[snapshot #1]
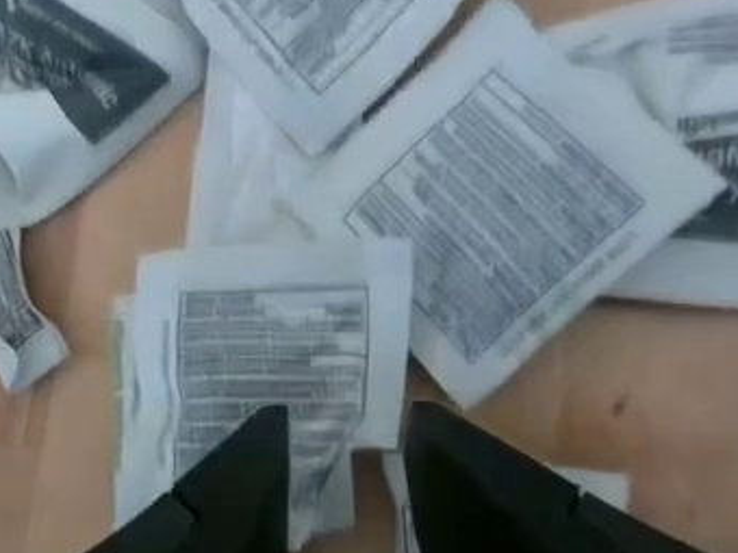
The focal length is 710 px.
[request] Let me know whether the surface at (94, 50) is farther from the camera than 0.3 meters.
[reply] Nope.
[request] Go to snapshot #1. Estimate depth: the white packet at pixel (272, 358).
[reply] 0.120 meters.
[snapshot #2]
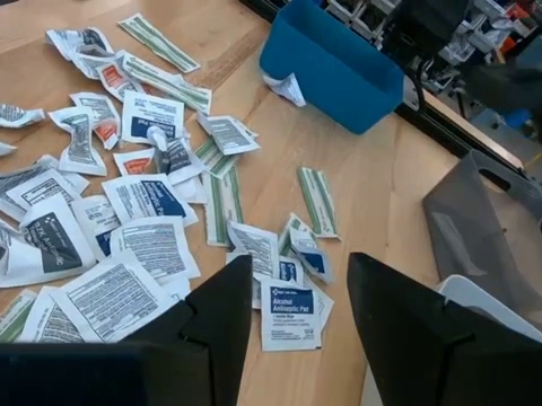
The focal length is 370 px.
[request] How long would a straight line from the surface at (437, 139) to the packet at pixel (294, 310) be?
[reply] 0.463 meters.
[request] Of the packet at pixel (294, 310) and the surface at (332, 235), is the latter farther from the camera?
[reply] Yep.
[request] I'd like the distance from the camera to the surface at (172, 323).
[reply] 0.064 meters.
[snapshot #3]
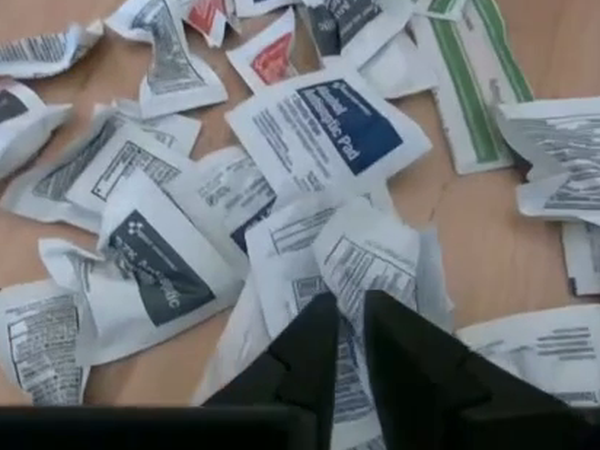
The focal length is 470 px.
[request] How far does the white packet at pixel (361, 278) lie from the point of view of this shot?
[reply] 0.123 meters.
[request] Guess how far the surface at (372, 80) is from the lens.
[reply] 0.169 meters.
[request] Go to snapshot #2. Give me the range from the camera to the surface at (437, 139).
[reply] 0.605 meters.
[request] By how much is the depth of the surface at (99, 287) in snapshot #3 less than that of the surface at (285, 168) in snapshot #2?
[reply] 0.229 meters.
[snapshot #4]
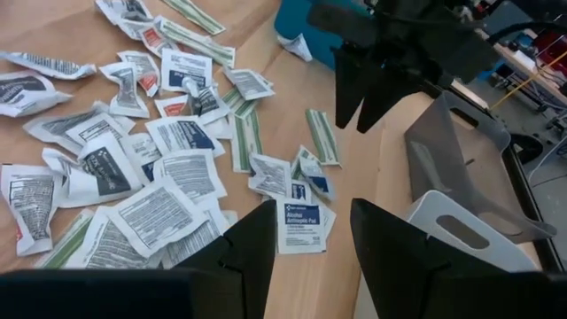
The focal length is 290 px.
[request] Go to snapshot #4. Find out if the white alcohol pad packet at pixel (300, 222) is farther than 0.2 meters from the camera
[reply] Yep.
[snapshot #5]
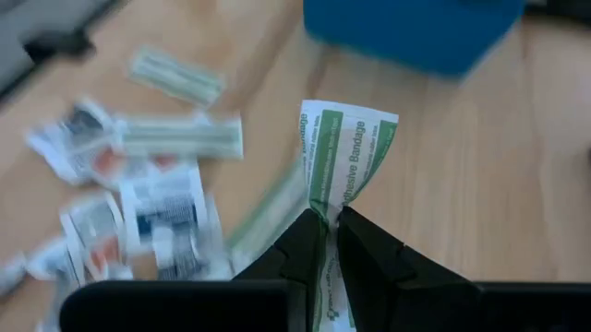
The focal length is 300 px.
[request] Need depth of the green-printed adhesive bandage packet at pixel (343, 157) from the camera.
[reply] 0.102 meters.
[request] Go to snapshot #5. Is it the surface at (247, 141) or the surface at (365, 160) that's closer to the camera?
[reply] The surface at (365, 160).
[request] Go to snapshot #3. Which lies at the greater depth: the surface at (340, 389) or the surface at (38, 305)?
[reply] The surface at (38, 305).
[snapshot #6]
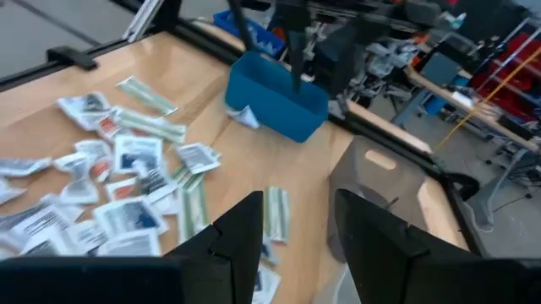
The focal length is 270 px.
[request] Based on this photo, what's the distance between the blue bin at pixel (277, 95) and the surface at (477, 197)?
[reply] 2.878 meters.
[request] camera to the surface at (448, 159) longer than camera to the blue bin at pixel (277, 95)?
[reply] Yep.
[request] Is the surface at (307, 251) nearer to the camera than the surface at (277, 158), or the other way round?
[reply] The surface at (307, 251).
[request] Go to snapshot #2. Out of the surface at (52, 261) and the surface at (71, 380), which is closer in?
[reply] The surface at (71, 380).
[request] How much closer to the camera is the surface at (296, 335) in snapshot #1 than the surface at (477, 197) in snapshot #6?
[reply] 2.430 meters.
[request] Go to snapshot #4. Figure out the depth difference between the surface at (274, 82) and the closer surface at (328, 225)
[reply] 0.090 meters.
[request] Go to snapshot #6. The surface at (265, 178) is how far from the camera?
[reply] 0.397 meters.
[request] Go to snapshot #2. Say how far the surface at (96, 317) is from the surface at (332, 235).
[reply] 0.214 meters.
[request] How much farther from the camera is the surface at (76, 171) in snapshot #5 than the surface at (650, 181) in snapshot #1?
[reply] 0.089 meters.
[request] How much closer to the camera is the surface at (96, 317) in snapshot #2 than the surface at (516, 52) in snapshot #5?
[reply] 0.120 meters.
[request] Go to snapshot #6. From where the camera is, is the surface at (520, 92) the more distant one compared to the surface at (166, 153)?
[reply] Yep.
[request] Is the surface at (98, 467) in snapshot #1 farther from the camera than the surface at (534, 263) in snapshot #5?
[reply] Nope.
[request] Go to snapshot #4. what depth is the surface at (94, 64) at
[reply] 0.253 meters.
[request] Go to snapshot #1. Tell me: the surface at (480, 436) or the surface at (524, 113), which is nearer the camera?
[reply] The surface at (480, 436).
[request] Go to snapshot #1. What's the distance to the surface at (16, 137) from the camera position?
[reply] 0.131 meters.
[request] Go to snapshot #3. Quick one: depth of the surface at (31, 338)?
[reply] 0.144 meters.
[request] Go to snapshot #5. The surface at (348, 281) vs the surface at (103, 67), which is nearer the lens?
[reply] The surface at (348, 281).
